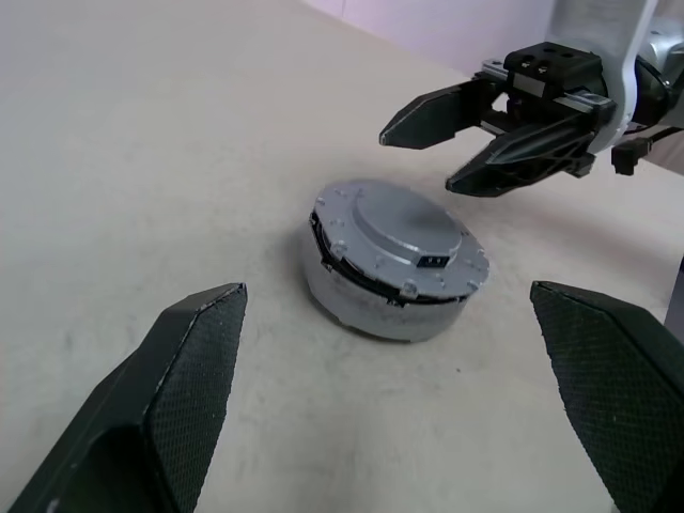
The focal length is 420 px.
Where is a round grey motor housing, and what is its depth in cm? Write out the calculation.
Location: (395, 267)
Edge pixels: (309, 223), (466, 302)
Span in pixels = sqrt((466 - 309)^2 + (302 - 223)^2) = 176 px
True span ≈ 8.4 cm
Depth = focal length * true span / span in pixels = 420 * 8.4 / 176 = 20.0 cm
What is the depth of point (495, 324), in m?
0.236
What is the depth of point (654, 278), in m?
0.324
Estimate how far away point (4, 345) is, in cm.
16.0
